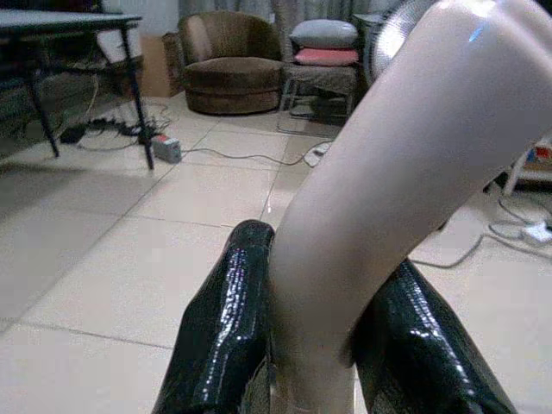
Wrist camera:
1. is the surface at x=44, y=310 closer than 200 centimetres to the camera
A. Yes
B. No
A
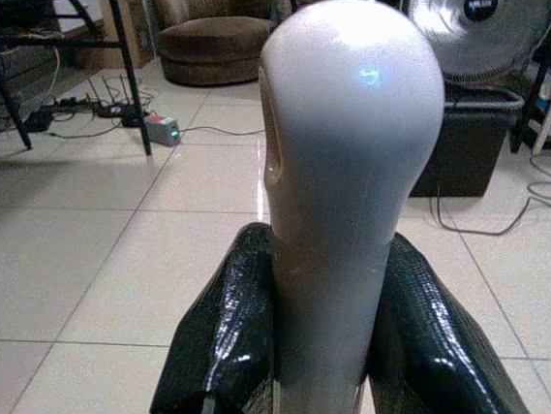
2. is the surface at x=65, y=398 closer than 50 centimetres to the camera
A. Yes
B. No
B
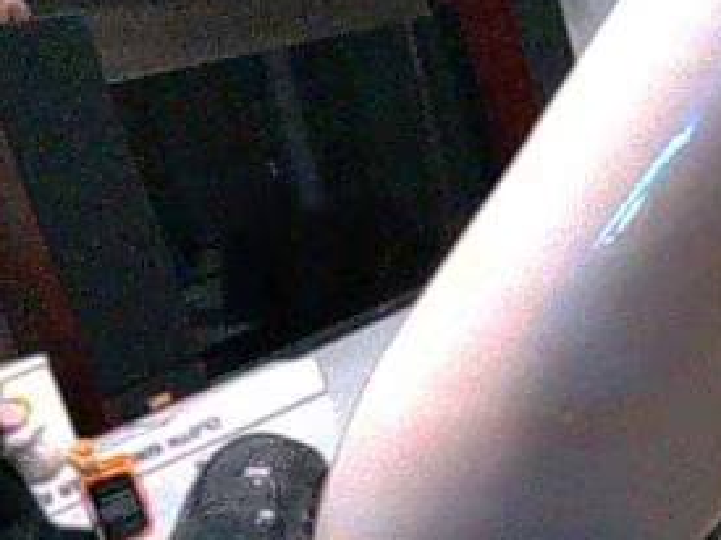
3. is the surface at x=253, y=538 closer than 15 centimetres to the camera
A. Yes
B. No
A
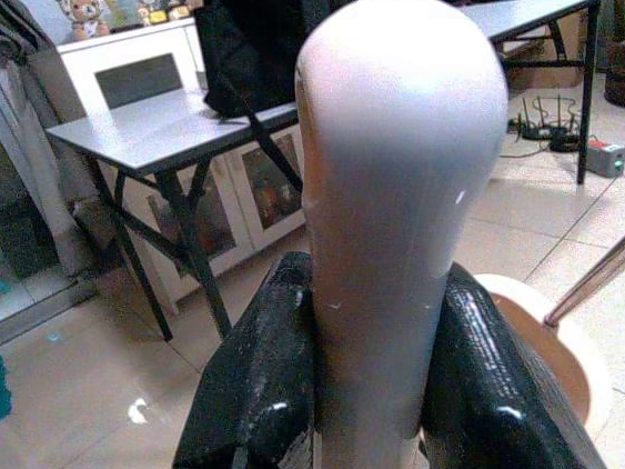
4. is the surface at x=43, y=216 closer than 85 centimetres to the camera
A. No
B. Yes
A
